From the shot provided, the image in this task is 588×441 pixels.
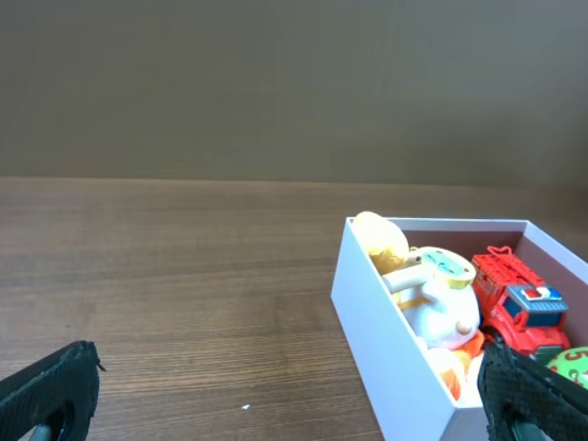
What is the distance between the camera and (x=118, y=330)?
32.7 centimetres

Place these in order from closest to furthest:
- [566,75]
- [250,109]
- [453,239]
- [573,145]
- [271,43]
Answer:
1. [453,239]
2. [271,43]
3. [250,109]
4. [566,75]
5. [573,145]

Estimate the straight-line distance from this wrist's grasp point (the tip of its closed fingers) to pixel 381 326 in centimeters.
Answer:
18.8

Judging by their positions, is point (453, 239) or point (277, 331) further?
point (453, 239)

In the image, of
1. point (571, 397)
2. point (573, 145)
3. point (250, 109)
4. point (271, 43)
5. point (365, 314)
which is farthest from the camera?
point (573, 145)

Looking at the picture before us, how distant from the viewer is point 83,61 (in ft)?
1.632

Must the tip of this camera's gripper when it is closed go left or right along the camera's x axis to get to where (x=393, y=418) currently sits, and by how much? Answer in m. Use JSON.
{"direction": "right", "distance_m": 0.065}

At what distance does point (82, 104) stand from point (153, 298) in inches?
12.34

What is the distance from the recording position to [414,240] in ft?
1.212

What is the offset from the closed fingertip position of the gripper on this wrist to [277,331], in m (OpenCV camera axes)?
(-0.013, 0.062, 0.250)

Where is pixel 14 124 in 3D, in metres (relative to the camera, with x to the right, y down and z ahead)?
(-0.369, -0.127, 0.517)

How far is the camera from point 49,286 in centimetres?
36.4

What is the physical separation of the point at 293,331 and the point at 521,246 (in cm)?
23.8

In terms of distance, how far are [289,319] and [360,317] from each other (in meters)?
0.078

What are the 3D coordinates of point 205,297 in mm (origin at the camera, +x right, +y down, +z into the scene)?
(-84, 72, 374)

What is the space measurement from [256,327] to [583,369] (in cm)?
24.2

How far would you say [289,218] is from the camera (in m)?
0.529

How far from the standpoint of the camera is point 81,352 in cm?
8.8

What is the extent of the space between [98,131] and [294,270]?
34.1 centimetres

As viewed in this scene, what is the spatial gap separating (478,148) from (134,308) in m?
0.595

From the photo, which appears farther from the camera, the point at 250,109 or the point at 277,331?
the point at 250,109

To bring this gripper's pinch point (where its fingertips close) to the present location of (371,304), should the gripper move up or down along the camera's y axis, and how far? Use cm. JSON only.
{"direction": "down", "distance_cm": 2.6}

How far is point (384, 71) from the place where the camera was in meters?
0.580

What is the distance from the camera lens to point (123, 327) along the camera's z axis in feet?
1.079

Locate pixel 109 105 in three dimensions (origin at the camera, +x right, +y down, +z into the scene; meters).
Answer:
(-0.247, -0.154, 0.530)

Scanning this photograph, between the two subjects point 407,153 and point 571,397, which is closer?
point 571,397

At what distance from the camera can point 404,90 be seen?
0.600 metres
